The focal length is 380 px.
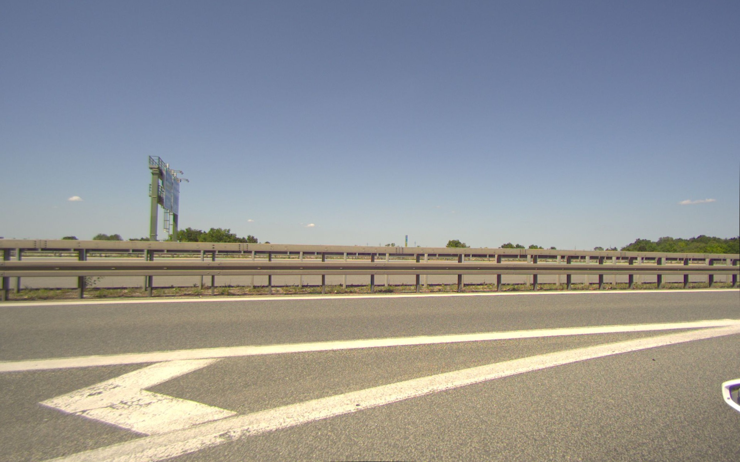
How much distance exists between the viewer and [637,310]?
7829 millimetres

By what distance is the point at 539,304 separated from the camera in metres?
8.06

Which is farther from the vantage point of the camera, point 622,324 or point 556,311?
point 556,311

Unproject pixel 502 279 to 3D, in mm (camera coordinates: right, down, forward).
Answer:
(5152, 1751, 15093)

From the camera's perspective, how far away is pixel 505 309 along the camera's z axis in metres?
7.33

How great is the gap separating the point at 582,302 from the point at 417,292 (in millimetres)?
3701

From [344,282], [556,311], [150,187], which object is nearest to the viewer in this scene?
[556,311]

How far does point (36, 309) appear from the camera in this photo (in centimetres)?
630

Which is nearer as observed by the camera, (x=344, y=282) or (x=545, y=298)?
(x=545, y=298)

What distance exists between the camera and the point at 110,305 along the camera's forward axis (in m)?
6.94

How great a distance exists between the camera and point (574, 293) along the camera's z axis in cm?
1009

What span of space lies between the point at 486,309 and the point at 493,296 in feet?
5.51

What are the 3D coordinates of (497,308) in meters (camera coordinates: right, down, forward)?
(2.41, 1.40, 7.36)

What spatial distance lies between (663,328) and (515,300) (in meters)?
2.80

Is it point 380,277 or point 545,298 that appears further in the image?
point 380,277

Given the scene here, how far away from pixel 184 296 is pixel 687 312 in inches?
406

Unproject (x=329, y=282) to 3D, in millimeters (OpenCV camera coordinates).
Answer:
(-1352, 1439, 11762)

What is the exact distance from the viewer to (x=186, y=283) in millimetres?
11424

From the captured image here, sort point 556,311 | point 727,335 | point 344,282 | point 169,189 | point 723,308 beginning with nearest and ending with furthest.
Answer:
1. point 727,335
2. point 556,311
3. point 723,308
4. point 344,282
5. point 169,189

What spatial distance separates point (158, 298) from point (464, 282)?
9.32m

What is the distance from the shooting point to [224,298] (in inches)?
311

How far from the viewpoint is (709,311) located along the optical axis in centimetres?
777

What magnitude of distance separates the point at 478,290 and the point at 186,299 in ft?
23.0
